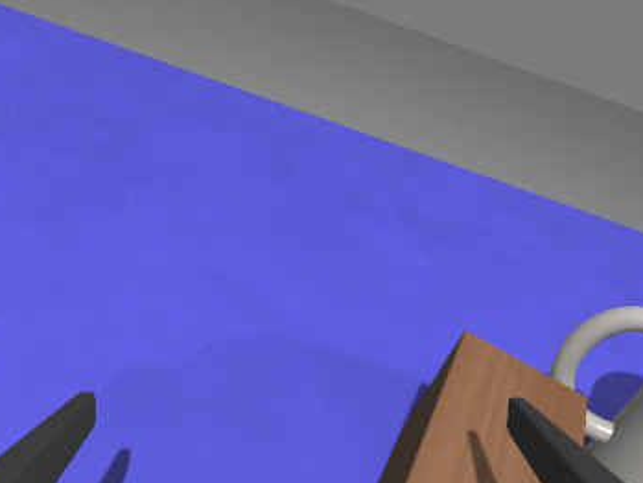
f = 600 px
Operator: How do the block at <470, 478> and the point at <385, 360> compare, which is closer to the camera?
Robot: the block at <470, 478>
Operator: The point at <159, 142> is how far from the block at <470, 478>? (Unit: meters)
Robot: about 0.29 m
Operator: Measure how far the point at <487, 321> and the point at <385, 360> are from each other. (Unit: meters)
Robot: about 0.08 m
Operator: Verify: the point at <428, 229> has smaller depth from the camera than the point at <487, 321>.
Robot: no
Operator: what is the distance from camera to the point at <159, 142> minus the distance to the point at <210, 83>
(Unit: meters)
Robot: about -0.09 m
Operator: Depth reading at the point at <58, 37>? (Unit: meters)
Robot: about 0.47 m
